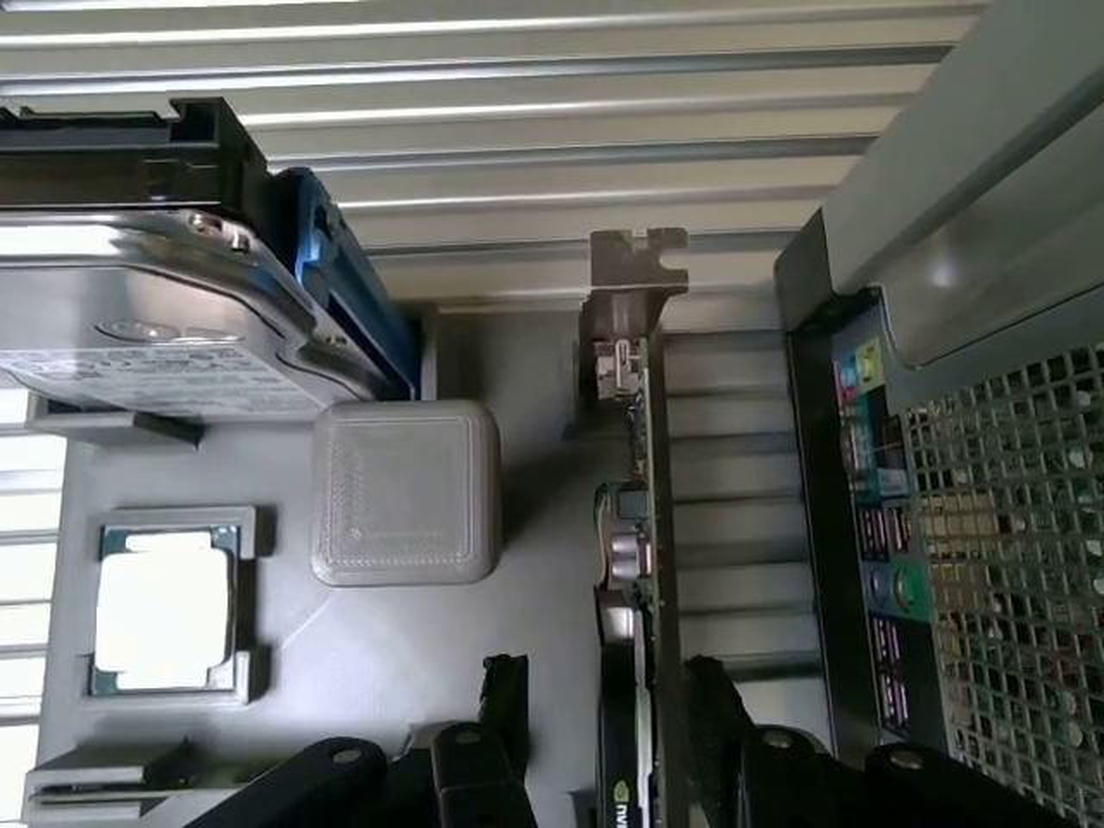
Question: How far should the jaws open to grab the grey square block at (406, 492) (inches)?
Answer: Around 1.1 in, I'd say.

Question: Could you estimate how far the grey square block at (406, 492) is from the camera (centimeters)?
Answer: It's 10.3 cm away.

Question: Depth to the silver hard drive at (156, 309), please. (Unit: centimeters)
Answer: The depth is 12.8 cm.

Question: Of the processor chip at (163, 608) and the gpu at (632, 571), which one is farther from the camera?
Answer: The processor chip is more distant.

